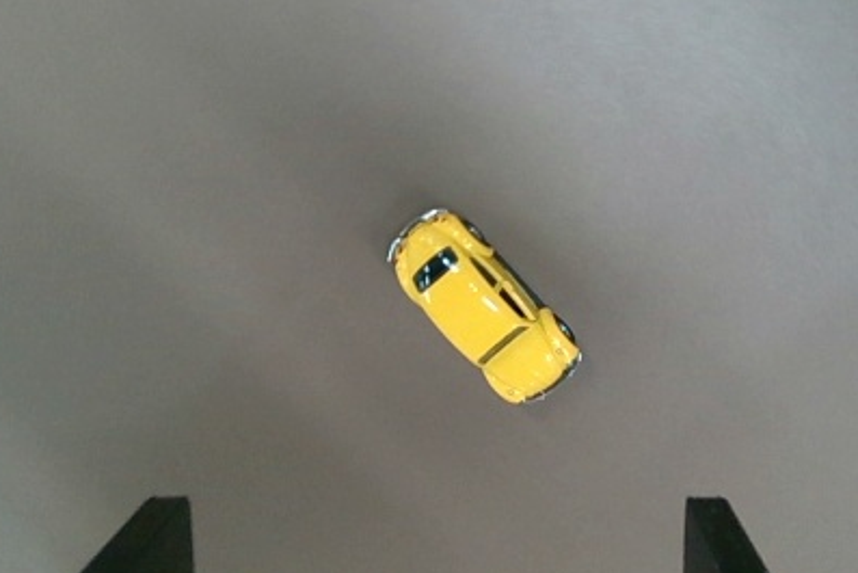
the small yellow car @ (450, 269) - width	5 cm
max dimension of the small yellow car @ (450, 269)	11 cm
